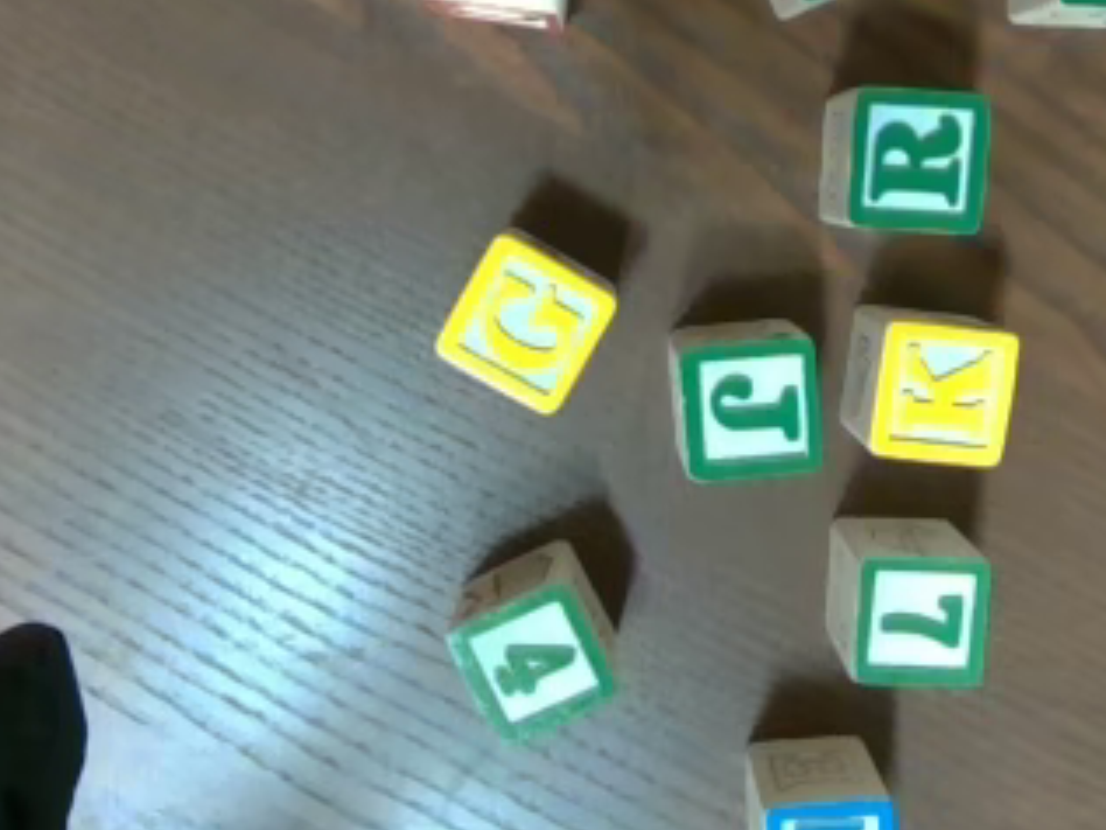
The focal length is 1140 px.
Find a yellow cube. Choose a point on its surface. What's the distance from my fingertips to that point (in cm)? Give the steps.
Where the fingertips would meet: pixel (609, 696), depth ≈ 9.5 cm
Yellow cube: pixel (530, 313), depth ≈ 24.6 cm
Forward = object depth − fingertip depth = 24.6 − 9.5 = 15.1 cm
Right of the fingertips ≈ -1.9 cm
Down from the fingertips ≈ -2.9 cm
Distance = √(forward² + right² + down²) = √(15.1² + (-1.9)² + (-2.9)²) = 15.5 cm
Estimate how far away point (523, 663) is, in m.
0.254
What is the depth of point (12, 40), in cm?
26.5
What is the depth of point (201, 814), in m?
0.285
